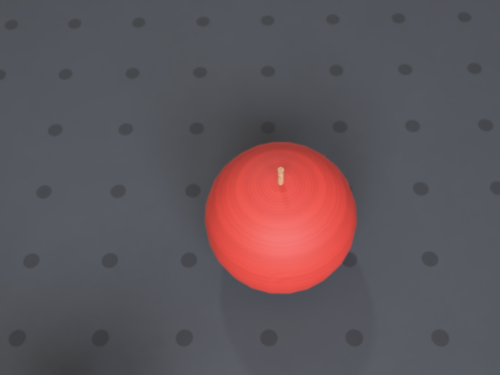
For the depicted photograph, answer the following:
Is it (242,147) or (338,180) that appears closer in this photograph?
(338,180)

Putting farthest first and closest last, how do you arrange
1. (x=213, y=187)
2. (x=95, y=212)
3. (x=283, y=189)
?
(x=95, y=212), (x=213, y=187), (x=283, y=189)

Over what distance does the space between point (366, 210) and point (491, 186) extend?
6.7cm

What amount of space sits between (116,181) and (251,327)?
0.353 ft

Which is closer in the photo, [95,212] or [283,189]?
[283,189]

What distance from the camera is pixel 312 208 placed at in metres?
0.282

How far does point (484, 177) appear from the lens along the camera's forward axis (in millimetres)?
355

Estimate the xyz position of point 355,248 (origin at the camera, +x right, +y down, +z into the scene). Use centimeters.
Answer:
(5.2, 3.0, 33.8)

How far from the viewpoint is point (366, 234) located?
34.1cm

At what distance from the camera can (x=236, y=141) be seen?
1.219 feet

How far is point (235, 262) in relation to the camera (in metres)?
0.291

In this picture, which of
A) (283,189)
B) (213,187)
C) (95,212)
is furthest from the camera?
(95,212)

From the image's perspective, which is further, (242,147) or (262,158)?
(242,147)

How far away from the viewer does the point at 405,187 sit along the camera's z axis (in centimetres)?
35.4

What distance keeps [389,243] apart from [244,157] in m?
0.091

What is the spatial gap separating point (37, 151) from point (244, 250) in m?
0.151

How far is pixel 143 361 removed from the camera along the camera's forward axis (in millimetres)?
313

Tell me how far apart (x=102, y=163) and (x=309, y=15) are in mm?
155

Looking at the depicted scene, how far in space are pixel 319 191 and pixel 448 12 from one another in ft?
0.622

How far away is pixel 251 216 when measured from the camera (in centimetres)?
28.2

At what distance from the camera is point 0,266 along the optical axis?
1.114 ft

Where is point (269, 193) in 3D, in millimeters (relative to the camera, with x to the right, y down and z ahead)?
(8, 2, 283)

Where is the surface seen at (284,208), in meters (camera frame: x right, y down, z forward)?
(0.014, 0.009, 0.280)
